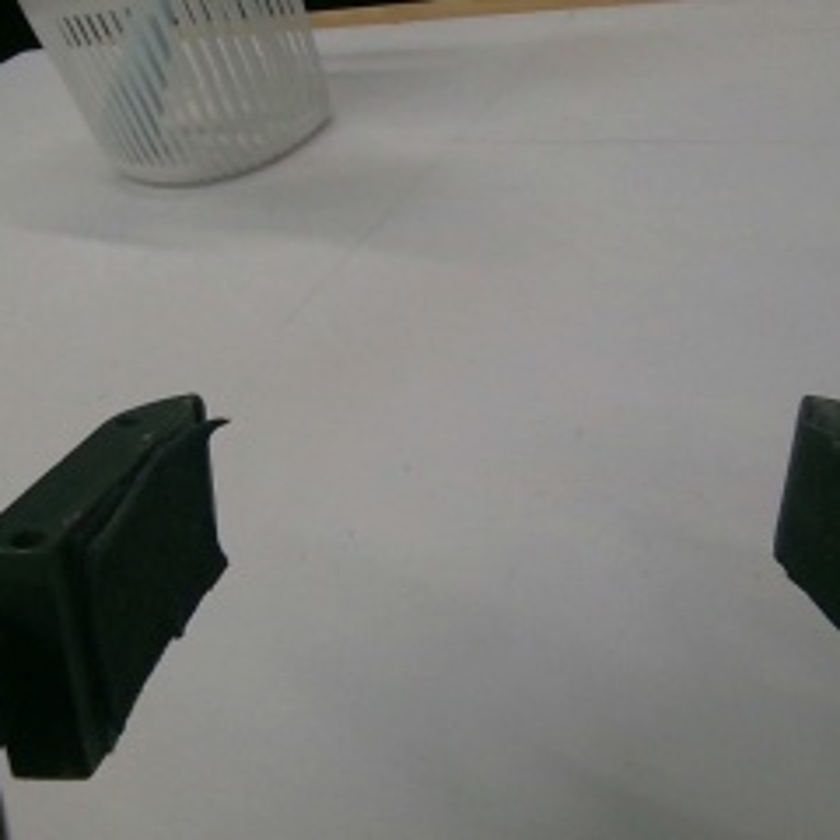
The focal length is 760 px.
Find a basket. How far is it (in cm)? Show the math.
Pixel: (194, 89)
Opposite edges: (71, 92), (327, 92)
Span in pixels = 327 - 71 = 256 px
Actual span ≈ 11.7 cm
Depth = focal length × actual span / span in pixels = 760 × 11.7 / 256 = 34.7 cm
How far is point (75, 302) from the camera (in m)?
0.30
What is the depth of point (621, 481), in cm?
17.9
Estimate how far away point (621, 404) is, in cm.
19.7
